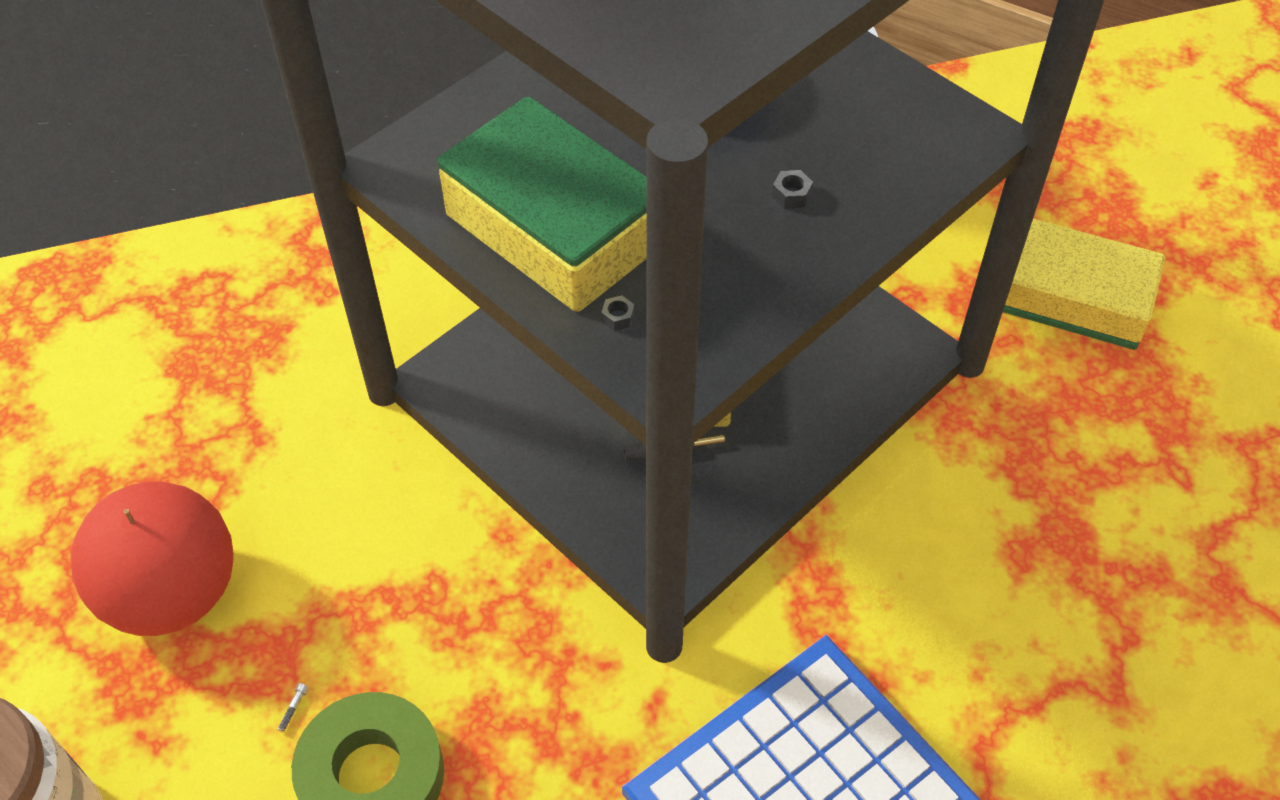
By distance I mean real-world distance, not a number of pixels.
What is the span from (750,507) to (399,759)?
8.83 inches

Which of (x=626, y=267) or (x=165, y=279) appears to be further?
(x=165, y=279)

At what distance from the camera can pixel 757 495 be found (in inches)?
29.97

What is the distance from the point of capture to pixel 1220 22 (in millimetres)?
1006

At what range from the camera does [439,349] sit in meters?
0.820

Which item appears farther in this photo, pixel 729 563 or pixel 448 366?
pixel 448 366

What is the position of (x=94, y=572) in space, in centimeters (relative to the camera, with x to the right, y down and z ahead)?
(-26.2, 8.3, 68.0)

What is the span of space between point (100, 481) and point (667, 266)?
1.471 feet

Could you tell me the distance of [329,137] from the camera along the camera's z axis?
64.5 centimetres

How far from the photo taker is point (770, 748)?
26.56 inches

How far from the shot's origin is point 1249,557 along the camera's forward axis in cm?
75.4

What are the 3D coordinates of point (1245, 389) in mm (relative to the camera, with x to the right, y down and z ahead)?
(351, -6, 818)

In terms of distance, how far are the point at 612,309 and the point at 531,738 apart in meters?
0.225

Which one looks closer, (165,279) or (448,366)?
(448,366)

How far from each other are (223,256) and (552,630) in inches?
13.16

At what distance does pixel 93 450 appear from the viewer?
2.610ft

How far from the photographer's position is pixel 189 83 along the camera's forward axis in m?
1.933

